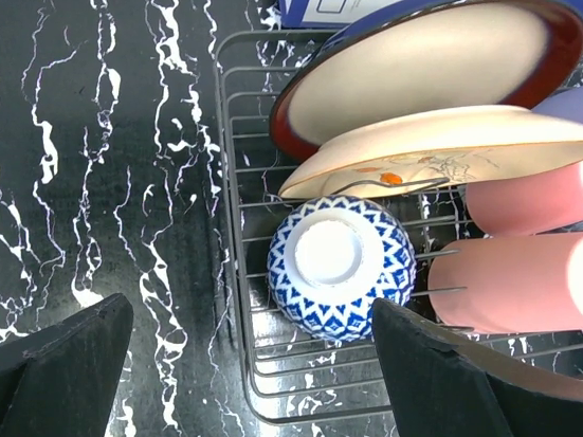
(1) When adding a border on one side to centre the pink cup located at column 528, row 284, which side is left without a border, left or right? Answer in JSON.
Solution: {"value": "left"}
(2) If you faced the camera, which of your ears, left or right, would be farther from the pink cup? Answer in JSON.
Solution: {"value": "right"}
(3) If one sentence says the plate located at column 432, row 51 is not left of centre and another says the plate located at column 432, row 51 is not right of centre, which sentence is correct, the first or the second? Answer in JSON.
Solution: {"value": "the first"}
